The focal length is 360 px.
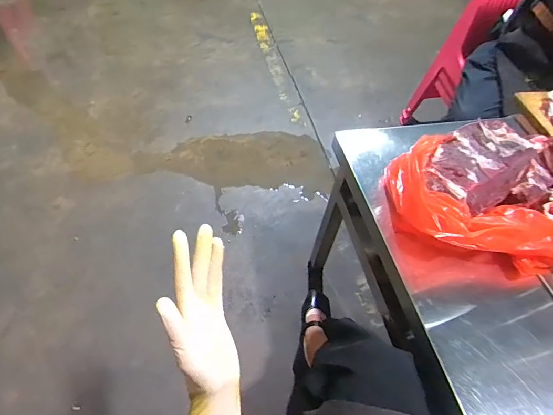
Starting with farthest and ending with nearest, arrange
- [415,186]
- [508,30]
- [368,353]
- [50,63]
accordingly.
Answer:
[50,63]
[508,30]
[415,186]
[368,353]

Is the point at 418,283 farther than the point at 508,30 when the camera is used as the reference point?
No

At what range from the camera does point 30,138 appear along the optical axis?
1441mm

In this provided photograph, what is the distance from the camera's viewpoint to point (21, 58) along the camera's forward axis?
1.837 meters

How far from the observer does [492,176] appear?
602 millimetres

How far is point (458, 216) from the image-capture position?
0.560 metres

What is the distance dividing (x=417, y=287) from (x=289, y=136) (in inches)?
40.68

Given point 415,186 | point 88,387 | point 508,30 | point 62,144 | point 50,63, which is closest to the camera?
point 415,186

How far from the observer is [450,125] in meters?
0.870

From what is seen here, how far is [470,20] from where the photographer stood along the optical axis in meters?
1.281

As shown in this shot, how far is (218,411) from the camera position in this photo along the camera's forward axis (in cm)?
33.8

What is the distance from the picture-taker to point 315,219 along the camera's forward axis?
1296 mm

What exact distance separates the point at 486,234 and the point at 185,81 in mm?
1509

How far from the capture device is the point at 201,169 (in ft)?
4.837

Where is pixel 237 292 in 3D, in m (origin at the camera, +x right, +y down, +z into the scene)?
(-0.122, 0.263, 1.111)

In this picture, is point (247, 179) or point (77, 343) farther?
point (247, 179)

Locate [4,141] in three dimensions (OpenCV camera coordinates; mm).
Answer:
(-1110, -270, 1408)

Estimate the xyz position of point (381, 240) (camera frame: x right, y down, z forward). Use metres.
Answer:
(0.181, 0.059, 0.650)

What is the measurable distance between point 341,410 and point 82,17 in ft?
8.129

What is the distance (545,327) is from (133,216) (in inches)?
43.23

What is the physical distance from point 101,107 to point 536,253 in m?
1.648

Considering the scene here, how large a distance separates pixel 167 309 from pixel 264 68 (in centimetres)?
176.6

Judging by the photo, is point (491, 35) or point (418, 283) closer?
point (418, 283)
